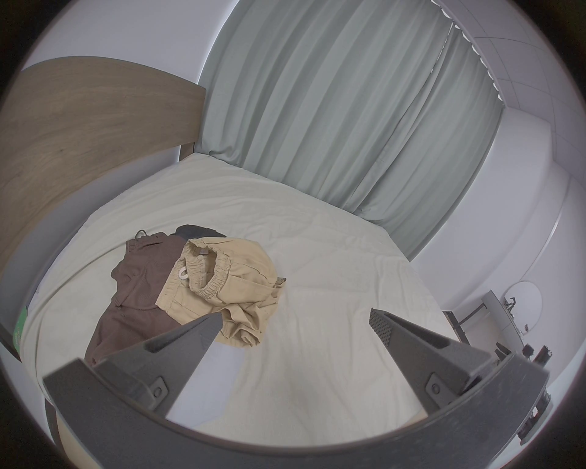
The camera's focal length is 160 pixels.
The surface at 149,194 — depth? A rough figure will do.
0.48 m.
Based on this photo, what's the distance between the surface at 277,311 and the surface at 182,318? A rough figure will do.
0.24 m.
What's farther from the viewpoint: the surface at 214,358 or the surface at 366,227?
The surface at 366,227.
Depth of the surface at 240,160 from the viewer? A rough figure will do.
1.14 m.
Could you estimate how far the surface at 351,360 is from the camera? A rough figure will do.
0.36 m.
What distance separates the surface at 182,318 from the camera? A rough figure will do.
0.24 m.
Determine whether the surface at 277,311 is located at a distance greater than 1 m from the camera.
No.
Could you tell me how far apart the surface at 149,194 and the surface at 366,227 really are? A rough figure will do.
1.50 m.
